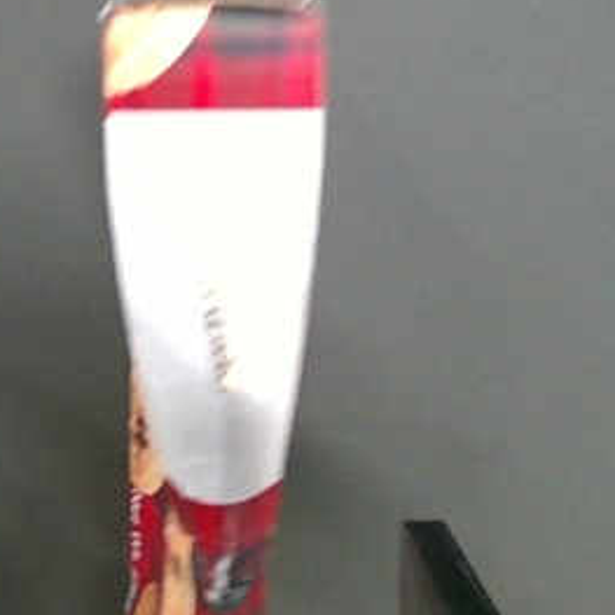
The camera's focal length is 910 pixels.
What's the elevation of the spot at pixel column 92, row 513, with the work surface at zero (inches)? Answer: 0.0 inches.
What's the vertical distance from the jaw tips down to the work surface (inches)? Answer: 4.0 inches.
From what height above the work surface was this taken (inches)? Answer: 9.9 inches.
